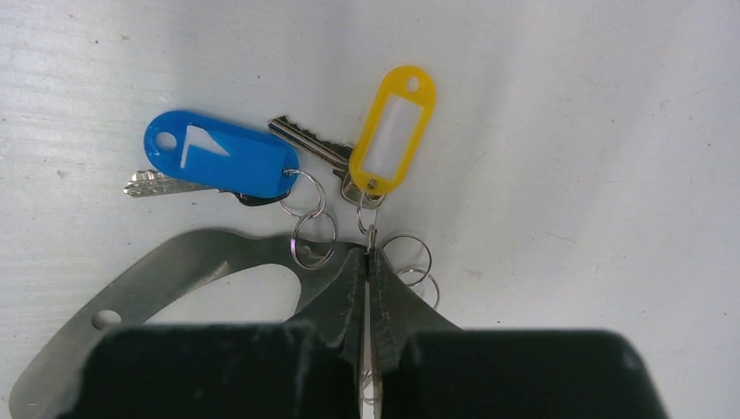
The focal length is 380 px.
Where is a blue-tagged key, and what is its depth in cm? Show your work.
Position in the image: (219, 154)
Edge pixels: (211, 186), (229, 123)
Apparent size = sqrt((229 - 211)^2 + (186 - 123)^2) = 66 px
True size: about 2.2 cm
Distance = focal length * true size / apparent size = 380 * 2.2 / 66 = 12.7 cm
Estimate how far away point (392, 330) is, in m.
0.074
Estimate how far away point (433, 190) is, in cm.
16.0
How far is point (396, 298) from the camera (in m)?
0.094
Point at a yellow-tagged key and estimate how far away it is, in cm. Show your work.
Position in the image: (401, 108)
Edge pixels: (367, 191), (418, 68)
Apparent size = sqrt((418 - 367)^2 + (191 - 68)^2) = 133 px
True size: about 4.9 cm
Distance = focal length * true size / apparent size = 380 * 4.9 / 133 = 14.0 cm
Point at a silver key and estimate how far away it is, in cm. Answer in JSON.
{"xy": [327, 150], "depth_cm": 13.7}
